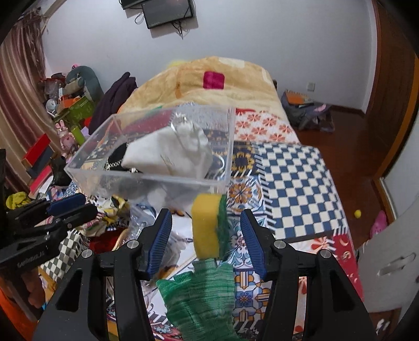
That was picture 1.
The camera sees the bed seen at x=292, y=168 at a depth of 23.7 centimetres.
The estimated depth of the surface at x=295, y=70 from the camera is 109.6 centimetres.
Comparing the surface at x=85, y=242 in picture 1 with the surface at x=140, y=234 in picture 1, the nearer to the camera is the surface at x=140, y=234 in picture 1.
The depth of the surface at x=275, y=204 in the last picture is 20.1 centimetres.
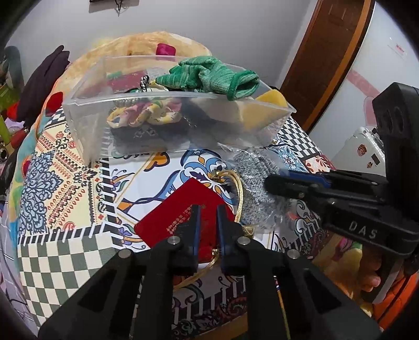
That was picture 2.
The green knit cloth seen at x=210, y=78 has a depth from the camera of 13.7 centimetres.
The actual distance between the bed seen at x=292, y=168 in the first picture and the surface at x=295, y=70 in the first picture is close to 146.1 centimetres.
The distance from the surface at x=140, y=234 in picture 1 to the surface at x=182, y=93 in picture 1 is 62.2 centimetres.
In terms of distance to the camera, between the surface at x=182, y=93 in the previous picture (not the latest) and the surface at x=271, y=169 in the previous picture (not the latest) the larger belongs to the surface at x=182, y=93 in the previous picture (not the latest).
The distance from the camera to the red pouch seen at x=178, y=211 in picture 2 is 12.9 centimetres.
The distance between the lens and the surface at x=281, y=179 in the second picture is 12.9 centimetres.
